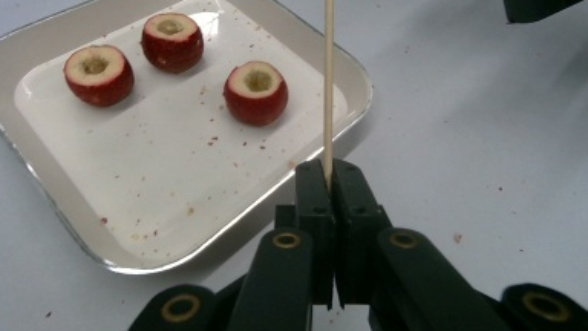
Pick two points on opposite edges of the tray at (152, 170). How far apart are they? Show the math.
Physical span ≈ 15.1 cm
Opposite edges: (41, 186), (291, 12)
Span in the image = √((291 - 41)² + (186 - 12)²) = 305 px
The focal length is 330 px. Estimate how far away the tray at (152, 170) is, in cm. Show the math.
Depth = focal length · physical span / span in the image = 330 · 15.1 / 305 = 16.3 cm
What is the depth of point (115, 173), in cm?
14.9
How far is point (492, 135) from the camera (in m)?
0.184
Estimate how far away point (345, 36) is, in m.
0.214
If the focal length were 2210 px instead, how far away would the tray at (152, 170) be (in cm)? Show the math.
Depth = focal length · physical span / span in the image = 2210 · 15.1 / 305 = 109.4 cm
